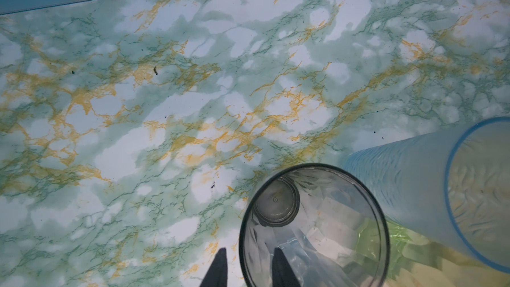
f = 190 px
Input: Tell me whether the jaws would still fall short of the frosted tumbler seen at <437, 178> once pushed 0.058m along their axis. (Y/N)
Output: N
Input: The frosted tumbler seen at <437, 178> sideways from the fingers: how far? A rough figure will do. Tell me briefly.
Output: It comes to 0.11m to the right.
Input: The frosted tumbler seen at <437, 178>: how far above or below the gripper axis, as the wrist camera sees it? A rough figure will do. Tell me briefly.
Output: Looks like 0.02m up.
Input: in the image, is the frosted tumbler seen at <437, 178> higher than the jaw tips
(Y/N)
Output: Y.
